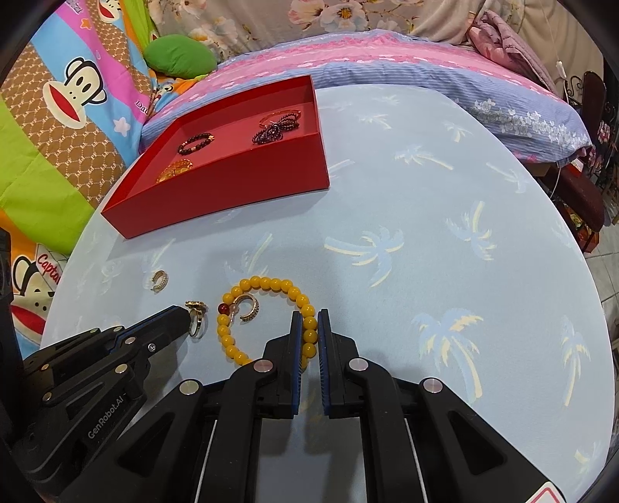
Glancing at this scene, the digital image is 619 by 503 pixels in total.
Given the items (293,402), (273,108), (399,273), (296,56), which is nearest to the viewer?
(293,402)

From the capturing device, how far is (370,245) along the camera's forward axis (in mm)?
149

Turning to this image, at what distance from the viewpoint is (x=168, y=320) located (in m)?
0.12

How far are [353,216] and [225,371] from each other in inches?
5.16

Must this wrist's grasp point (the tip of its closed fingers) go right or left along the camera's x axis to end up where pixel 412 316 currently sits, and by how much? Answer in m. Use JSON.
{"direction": "right", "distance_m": 0.053}

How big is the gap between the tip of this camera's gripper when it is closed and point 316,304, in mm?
13

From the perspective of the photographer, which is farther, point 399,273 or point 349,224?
point 349,224

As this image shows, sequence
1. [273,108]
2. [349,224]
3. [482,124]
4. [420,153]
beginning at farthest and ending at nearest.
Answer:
[482,124], [273,108], [420,153], [349,224]

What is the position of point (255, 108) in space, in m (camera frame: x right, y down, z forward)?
(-0.089, -0.242, 0.320)

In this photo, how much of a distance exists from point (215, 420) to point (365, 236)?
132 millimetres

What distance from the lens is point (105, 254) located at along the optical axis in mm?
220

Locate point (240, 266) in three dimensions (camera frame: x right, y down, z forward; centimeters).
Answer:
(-4.9, 0.4, 16.1)

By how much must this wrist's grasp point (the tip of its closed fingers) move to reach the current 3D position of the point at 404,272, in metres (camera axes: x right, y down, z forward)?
(0.054, -0.029, 0.004)

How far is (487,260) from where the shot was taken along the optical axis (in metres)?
0.12

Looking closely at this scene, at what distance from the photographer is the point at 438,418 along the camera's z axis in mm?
51

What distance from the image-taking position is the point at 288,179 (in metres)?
0.17

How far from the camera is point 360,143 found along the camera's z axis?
8.52 inches

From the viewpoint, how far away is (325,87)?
0.38 metres

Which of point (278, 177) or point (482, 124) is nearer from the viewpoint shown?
point (278, 177)

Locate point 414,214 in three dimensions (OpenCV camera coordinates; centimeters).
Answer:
(7.3, -3.3, 15.5)

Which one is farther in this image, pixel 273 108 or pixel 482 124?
pixel 482 124

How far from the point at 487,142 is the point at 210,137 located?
37.4 cm

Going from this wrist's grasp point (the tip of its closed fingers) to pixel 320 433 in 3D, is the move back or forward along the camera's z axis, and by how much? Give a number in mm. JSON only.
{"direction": "back", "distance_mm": 35}

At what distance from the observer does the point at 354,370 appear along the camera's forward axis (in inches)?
2.95

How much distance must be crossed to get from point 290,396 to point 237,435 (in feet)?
0.08

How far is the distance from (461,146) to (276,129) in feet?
0.70

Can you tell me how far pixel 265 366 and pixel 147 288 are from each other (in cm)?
15.7
